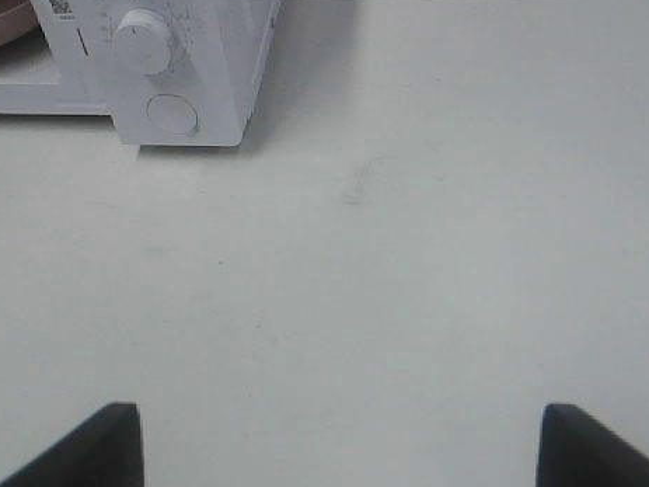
[request] How far in the gripper's pointing direction does the round button at (143, 39) lie beyond the fingertips?
[reply] 14.3 in
[request] Which one, up or down in the camera frame, makes the tool point straight at the round button at (143, 39)?
[reply] up
[request] left or right to line up w/ the round button at (143, 39)?
[reply] left
